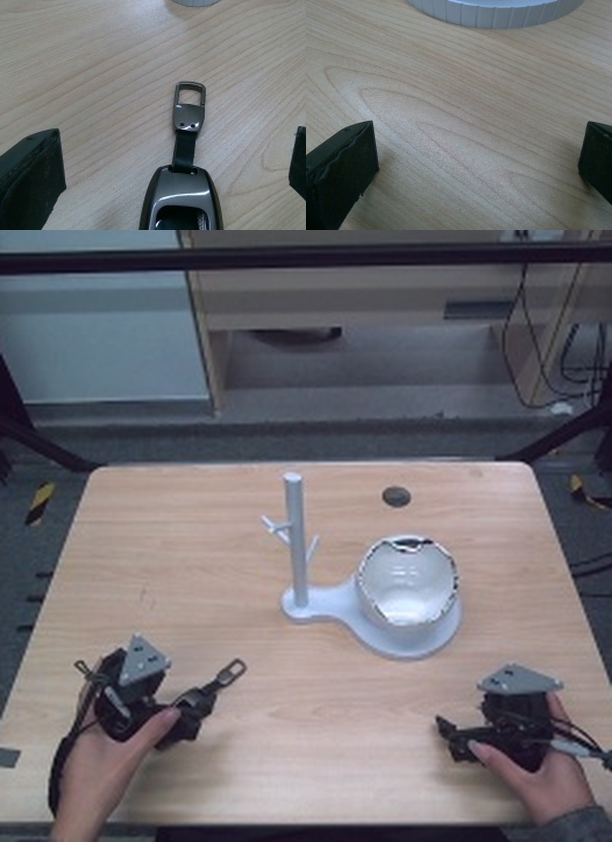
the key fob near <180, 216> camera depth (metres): 0.125
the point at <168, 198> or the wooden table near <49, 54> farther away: wooden table near <49, 54>
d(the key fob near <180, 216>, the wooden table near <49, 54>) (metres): 0.159
